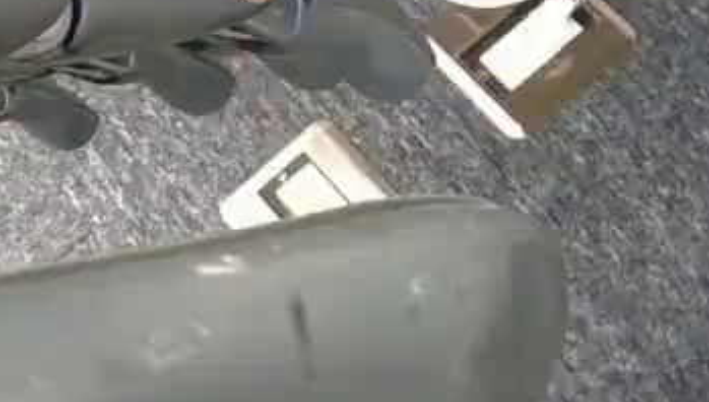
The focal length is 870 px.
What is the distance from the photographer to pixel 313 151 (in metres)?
0.695

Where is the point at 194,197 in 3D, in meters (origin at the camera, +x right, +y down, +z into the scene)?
(-0.130, -0.003, 0.698)

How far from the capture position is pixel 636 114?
65.8 cm

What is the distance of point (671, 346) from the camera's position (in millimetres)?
606

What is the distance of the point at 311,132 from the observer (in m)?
0.701

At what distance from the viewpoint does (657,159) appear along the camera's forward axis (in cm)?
64.7

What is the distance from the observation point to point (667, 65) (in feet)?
2.177

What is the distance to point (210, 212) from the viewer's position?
69.2 centimetres

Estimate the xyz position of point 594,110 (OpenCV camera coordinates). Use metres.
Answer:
(0.163, -0.061, 0.665)

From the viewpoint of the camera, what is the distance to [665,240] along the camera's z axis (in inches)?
24.74

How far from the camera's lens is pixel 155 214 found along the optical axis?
0.697m
